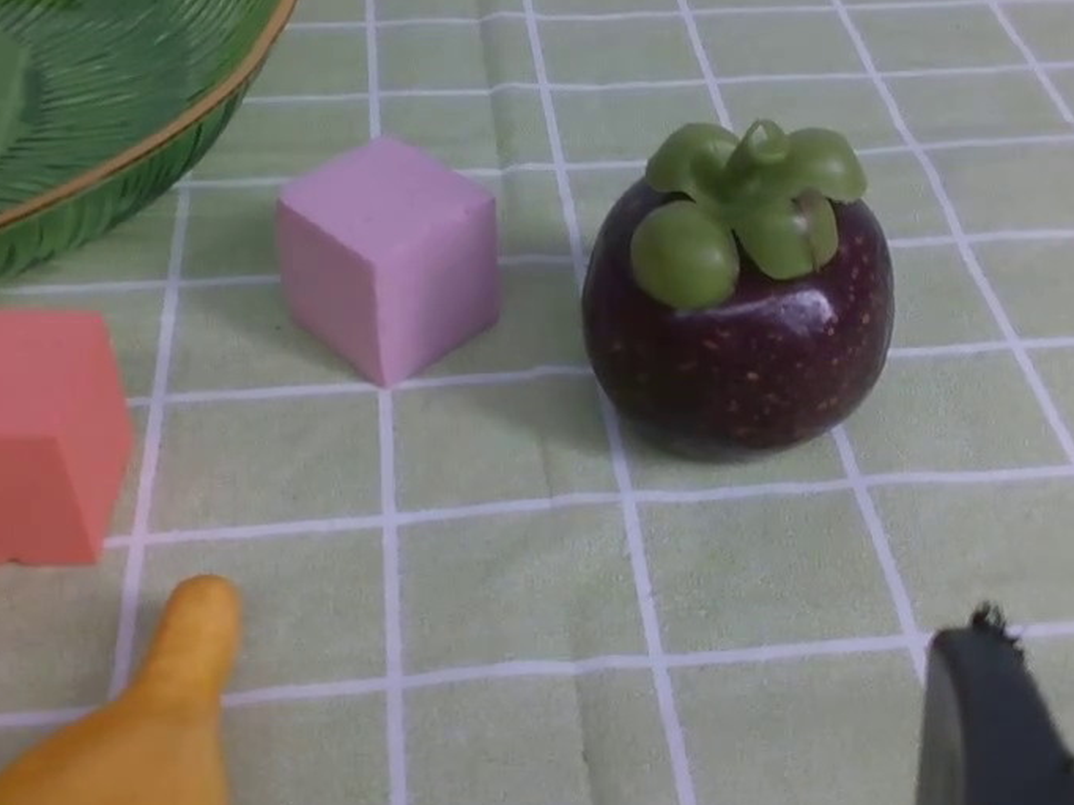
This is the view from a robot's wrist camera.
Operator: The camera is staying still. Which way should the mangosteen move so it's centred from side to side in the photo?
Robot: Left
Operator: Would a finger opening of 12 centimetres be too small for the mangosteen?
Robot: No
